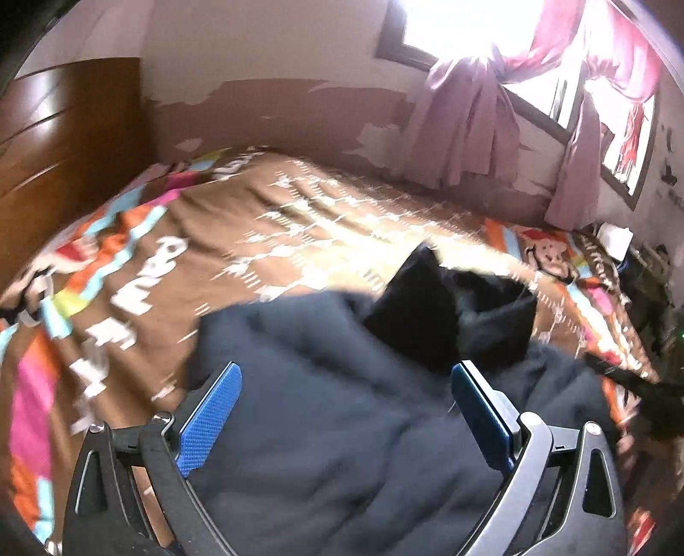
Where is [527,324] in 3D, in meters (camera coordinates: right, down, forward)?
(0.236, 0.046, 0.274)

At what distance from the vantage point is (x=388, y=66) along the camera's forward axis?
0.61 meters

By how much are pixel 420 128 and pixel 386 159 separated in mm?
174

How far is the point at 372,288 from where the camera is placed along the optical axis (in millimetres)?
344

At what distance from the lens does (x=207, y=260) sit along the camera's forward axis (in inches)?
13.83

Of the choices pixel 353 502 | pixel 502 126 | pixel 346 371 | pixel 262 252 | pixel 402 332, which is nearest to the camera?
pixel 353 502

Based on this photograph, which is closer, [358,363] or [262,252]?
[358,363]

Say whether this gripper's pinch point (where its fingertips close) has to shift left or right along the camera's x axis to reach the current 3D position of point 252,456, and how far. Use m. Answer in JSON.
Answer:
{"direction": "left", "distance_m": 0.065}

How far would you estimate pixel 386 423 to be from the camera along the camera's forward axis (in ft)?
0.64

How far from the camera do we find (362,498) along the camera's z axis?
0.483 feet

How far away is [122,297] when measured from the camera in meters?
0.28

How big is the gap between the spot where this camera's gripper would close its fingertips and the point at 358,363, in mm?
92

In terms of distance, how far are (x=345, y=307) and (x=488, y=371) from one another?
0.614 ft

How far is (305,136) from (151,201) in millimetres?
556

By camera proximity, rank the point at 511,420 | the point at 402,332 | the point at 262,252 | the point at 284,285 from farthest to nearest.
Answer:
the point at 262,252
the point at 284,285
the point at 402,332
the point at 511,420

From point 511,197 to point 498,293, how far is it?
840 mm

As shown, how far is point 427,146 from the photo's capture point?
0.71 m

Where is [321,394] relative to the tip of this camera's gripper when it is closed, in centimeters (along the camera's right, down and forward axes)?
(-1.7, 5.0, 6.6)

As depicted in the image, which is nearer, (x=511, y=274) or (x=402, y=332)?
(x=402, y=332)

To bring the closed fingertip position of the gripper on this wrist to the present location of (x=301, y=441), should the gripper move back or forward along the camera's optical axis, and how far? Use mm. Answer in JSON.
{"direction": "forward", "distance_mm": 39}

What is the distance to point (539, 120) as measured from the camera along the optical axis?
0.66 meters

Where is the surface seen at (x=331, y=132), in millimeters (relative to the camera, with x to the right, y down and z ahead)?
(-40, -526, 771)

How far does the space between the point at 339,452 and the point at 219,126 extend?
1.00m

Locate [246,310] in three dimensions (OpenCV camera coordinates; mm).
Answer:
(-89, 21, 229)

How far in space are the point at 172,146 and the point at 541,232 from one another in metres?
1.50

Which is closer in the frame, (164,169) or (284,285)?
(284,285)

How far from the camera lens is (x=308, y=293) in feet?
0.86
